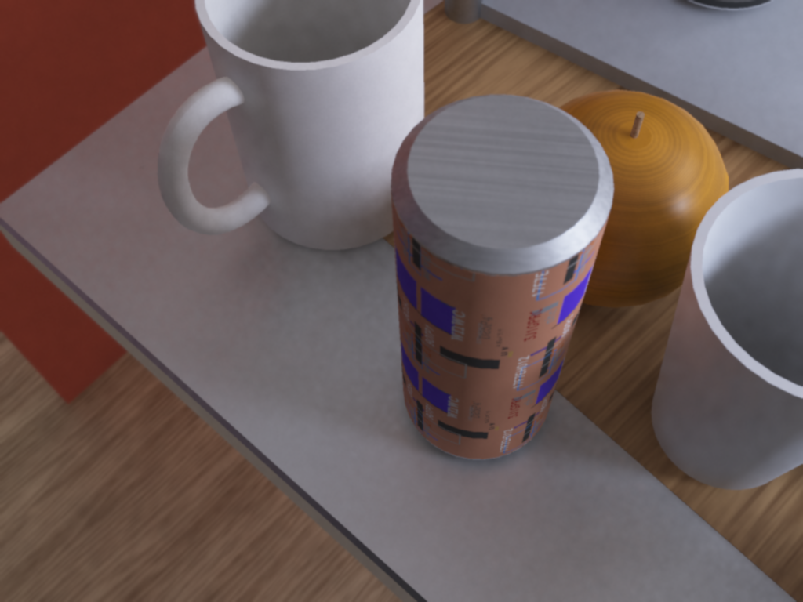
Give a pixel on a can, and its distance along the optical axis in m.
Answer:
[492,264], 0.201 m

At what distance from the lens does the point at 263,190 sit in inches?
13.35

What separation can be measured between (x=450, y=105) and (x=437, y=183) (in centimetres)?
2.6

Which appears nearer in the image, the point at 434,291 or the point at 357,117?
the point at 434,291

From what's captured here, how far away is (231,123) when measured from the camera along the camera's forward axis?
322mm

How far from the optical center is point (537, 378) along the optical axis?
10.25 inches

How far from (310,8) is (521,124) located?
0.508ft

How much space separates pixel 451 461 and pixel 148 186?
0.174m

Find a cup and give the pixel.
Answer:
[762,310]

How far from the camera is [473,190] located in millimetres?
208

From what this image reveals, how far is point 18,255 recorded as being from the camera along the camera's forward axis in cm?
91.2

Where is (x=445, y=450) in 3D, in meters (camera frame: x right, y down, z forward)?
(0.015, 0.052, 0.311)

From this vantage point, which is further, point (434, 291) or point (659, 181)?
point (659, 181)

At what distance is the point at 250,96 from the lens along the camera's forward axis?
289 millimetres

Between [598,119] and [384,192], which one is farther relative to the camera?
[384,192]

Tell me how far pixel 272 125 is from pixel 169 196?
0.042 metres

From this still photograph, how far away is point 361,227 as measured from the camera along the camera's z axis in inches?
13.76

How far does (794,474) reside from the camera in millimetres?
310

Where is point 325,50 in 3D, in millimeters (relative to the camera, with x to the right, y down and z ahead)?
(-31, -101, 360)
